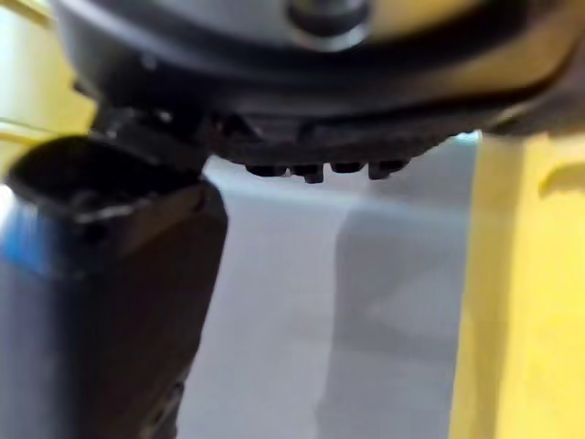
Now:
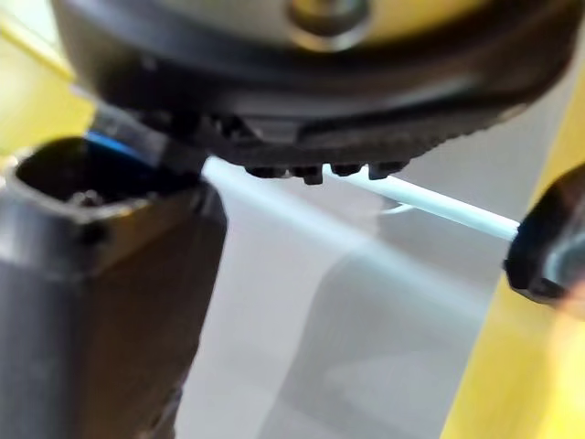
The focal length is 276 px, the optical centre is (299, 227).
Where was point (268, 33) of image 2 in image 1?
moved
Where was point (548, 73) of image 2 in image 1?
on the gripper
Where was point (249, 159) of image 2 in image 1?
on the gripper
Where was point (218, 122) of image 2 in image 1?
on the gripper
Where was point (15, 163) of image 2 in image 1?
on the gripper
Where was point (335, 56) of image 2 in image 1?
on the gripper
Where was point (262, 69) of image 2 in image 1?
on the gripper
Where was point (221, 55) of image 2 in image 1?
on the gripper
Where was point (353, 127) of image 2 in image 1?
on the gripper
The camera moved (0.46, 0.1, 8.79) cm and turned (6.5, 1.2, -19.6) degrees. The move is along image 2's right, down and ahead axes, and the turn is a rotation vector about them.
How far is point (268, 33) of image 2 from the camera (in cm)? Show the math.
Same point in image 1: it moved, so can't triangulate
Depth ≈ 4.3 cm
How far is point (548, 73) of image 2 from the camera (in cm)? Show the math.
Same point in image 1: it moves with the camera, so can't triangulate
Depth ≈ 4.8 cm
